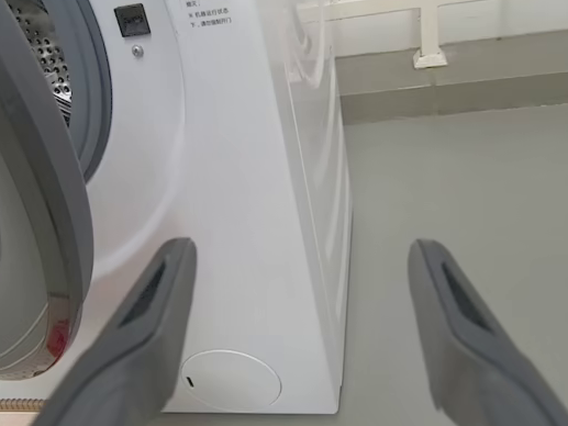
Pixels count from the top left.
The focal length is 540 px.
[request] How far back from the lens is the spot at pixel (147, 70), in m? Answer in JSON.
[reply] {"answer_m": 0.393}
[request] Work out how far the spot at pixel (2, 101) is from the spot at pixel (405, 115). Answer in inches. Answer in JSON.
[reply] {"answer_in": 38.6}
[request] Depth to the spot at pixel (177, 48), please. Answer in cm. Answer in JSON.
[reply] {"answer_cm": 36.1}
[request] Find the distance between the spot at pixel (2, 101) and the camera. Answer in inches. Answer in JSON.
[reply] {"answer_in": 9.2}
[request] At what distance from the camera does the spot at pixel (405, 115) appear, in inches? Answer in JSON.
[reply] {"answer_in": 44.2}
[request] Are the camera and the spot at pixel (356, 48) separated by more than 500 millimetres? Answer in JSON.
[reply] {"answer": true}
